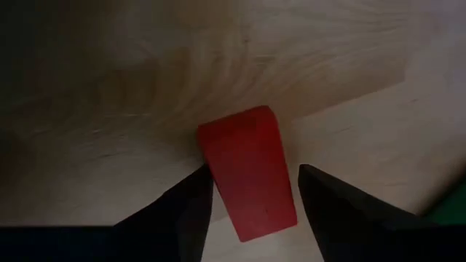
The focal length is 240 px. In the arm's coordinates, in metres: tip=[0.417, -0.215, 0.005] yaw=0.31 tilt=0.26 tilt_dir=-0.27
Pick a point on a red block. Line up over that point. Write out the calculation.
Red block: pixel (250, 171)
Where the gripper would land: (256, 174)
Gap right in the picture ~ -0.007 m
Gap up in the picture ~ 0.012 m
Picture right, in the arm's axes = (cos(yaw), sin(yaw)) = (cos(0.31), sin(0.31)) = (0.952, 0.305)
Picture up, in the arm's axes = (-sin(yaw), cos(yaw)) = (-0.305, 0.952)
Move = gap right * picture right + gap up * picture up = -0.007 * (0.952, 0.305) + 0.012 * (-0.305, 0.952) = (-0.010, 0.009) m
Target = tip + move = (0.417, -0.215) + (-0.010, 0.009) = (0.407, -0.206) m
Distance to move = sqrt((-0.010)**2 + 0.009**2) = 0.013 m
Lined up before moving (within 0.02 m)? 0.013 < 0.02, so yes
